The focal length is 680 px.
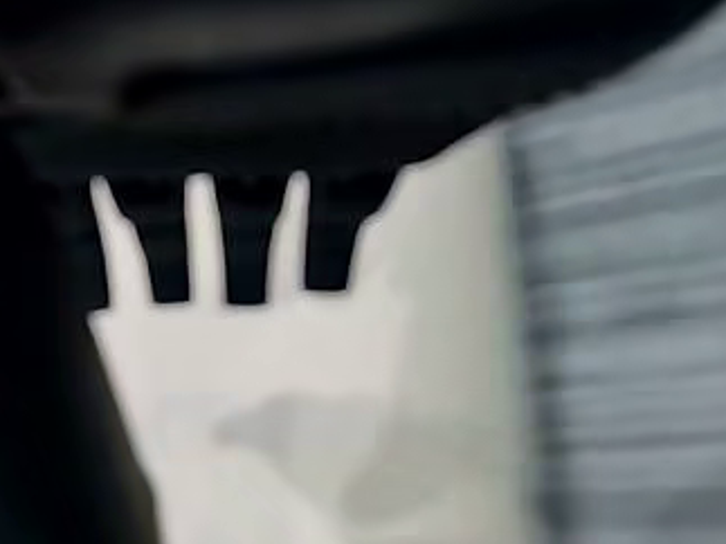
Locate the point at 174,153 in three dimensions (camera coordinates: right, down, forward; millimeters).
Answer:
(-20, -12, 69)

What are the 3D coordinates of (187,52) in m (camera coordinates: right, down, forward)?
(-0.014, -0.017, 0.053)

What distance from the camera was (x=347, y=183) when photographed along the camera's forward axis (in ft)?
0.371

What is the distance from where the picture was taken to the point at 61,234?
2.78 inches

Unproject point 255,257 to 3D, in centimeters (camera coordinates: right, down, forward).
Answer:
(-2.2, -0.3, 13.7)

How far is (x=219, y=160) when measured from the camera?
7.2cm

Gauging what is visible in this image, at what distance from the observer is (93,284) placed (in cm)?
11.9

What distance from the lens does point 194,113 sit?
0.194ft

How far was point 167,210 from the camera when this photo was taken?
0.116 meters

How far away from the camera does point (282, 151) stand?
71 millimetres

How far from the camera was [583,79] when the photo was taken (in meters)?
0.066

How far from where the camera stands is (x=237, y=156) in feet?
0.235
